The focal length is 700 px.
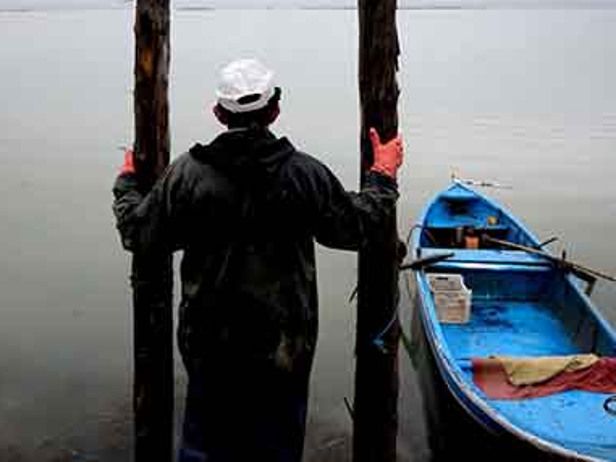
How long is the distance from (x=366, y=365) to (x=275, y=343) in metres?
1.32

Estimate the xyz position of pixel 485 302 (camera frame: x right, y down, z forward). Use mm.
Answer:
(2555, 990, 10230)

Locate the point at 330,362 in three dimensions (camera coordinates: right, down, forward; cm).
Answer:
(34, 194, 1092)

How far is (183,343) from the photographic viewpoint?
379 cm

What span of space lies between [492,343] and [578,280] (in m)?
1.96

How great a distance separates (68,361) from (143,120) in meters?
7.20

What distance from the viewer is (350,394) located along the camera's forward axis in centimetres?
1015

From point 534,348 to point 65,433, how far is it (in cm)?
596

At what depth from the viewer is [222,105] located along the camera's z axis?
11.7 ft

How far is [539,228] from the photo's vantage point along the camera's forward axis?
17.0 metres

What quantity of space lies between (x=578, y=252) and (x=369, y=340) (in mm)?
11874

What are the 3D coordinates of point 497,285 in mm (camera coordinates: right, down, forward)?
(2745, 744, 10297)

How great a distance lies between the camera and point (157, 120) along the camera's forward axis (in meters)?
4.57

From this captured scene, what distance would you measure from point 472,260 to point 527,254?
90 centimetres

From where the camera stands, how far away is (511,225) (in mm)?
12078

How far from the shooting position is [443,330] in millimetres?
9346

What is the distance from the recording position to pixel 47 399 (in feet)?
31.9

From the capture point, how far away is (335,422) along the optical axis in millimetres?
9373
